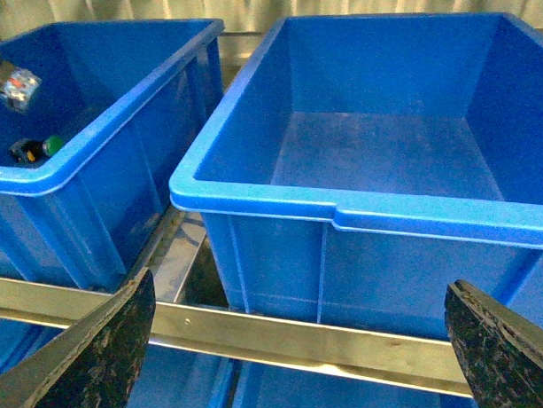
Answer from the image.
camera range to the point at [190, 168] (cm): 25.4
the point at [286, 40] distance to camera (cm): 59.9
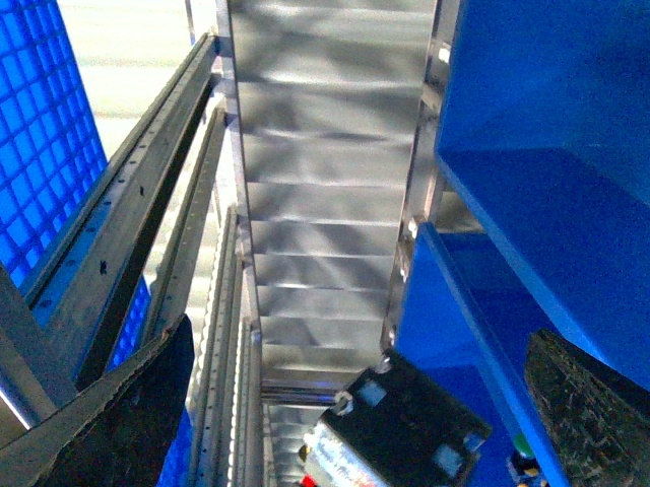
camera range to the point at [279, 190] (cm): 110.6
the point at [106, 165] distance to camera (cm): 38.1
